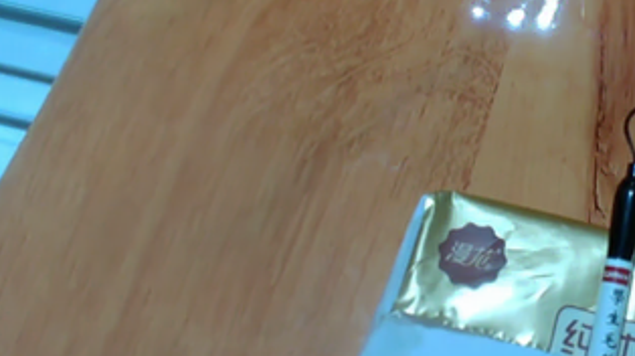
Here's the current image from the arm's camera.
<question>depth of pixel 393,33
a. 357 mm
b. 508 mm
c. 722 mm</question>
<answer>a.</answer>
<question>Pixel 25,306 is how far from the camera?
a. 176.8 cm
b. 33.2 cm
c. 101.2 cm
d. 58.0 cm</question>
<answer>b.</answer>
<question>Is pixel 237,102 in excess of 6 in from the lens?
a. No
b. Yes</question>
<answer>b.</answer>
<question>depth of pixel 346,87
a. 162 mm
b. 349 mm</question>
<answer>b.</answer>
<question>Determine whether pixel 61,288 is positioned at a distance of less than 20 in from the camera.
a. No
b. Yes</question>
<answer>b.</answer>
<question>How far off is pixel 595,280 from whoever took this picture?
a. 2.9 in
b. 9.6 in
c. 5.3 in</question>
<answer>b.</answer>
